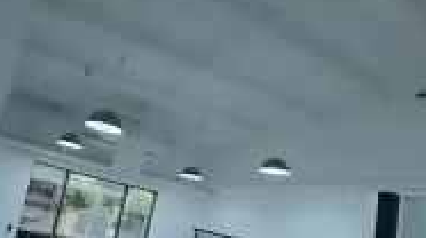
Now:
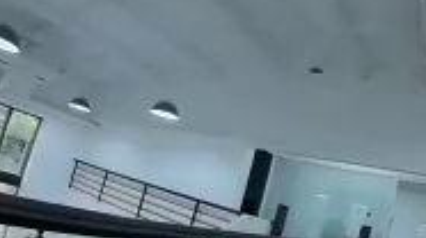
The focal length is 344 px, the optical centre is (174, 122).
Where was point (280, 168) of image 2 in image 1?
[410, 208]
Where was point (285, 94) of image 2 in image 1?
[397, 127]
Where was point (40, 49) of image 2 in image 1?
[145, 126]
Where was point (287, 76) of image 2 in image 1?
[395, 107]
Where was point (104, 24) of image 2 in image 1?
[200, 92]
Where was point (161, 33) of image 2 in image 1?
[257, 90]
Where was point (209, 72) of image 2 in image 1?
[313, 119]
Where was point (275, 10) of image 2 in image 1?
[364, 42]
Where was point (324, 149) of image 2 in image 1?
out of view
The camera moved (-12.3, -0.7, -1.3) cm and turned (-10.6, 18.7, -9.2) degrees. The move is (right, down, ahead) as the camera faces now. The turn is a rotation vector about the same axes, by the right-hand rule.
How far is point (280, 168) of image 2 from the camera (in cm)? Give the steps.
Match in image 1: (410, 208)
Lens distortion: too large to triangulate
Depth ≈ 706.7 cm
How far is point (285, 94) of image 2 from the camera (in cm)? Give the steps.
Match in image 1: (397, 127)
Lens distortion: too large to triangulate
Depth ≈ 605.3 cm
